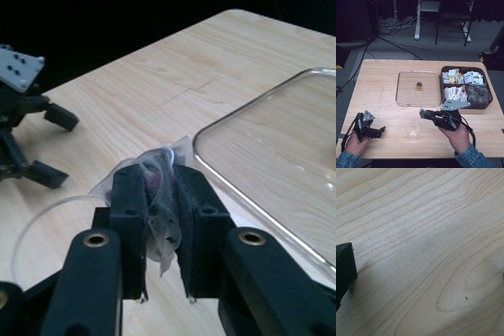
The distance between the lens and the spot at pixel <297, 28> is 537 mm.
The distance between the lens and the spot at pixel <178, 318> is 228 mm.
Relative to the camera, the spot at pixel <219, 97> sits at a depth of 416 mm.
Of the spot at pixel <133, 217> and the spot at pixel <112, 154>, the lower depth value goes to the spot at pixel <133, 217>.
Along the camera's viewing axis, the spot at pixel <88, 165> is 340 mm out.
